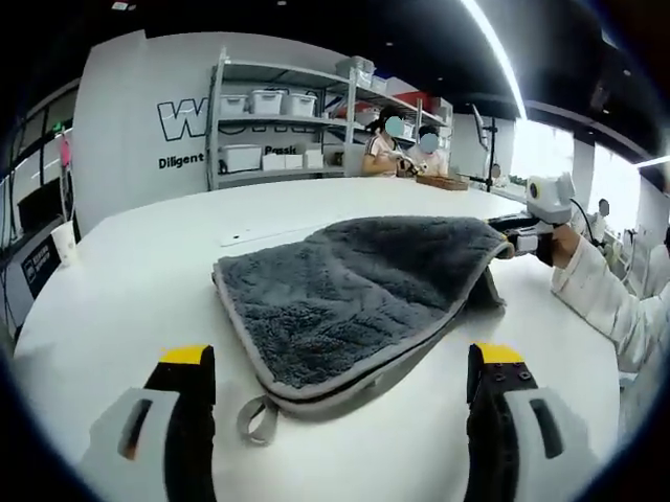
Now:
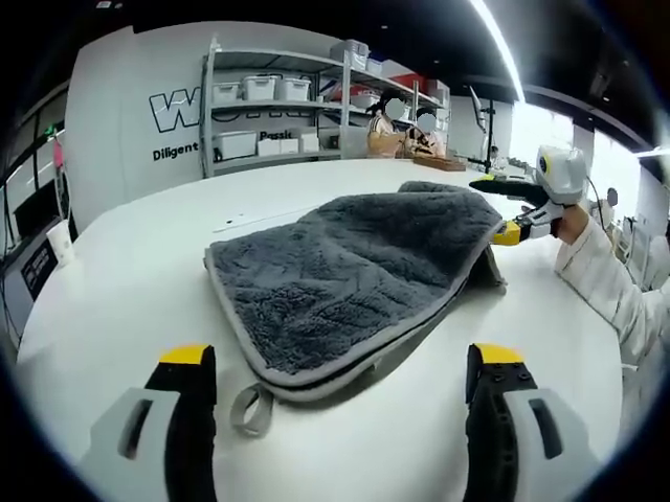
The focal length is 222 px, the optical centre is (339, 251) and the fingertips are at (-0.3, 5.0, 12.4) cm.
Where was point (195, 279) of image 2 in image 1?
[201, 291]
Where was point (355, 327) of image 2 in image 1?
[358, 346]
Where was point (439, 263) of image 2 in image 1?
[439, 287]
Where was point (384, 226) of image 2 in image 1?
[388, 249]
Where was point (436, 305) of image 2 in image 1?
[435, 326]
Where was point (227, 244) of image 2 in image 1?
[236, 260]
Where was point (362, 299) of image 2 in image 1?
[366, 319]
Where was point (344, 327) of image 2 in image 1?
[348, 345]
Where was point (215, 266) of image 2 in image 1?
[224, 281]
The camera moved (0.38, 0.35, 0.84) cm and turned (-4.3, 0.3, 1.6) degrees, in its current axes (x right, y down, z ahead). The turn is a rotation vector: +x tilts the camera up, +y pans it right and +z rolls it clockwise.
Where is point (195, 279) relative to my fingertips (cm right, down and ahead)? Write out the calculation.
Same point in image 1: (201, 291)
Lens distortion: too large to triangulate
Depth by eye ≈ 20.2 cm
Right of the camera ≈ -15.6 cm
Down from the camera ≈ 3.1 cm
Offset = (right, down, depth) − fingertips = (-15.6, 3.1, 20.2) − (-0.3, 5.0, 12.4) = (-15.3, -1.9, 7.8) cm
Would the fingertips close on that exact spot? no
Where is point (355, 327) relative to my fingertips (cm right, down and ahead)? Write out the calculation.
Same point in image 1: (358, 346)
Lens distortion: small
Corrected for the turn = (358, 346) rotated by (4.3, -0.3, -1.6) degrees = (359, 326)
Disparity in x = 359 − 355 = 4 px, too small to triangulate
Depth by eye ≈ 13.2 cm
Right of the camera ≈ 1.0 cm
Down from the camera ≈ 4.8 cm
Offset = (right, down, depth) − fingertips = (1.0, 4.8, 13.2) − (-0.3, 5.0, 12.4) = (1.3, -0.2, 0.8) cm
Would the fingertips close on that exact spot? maybe
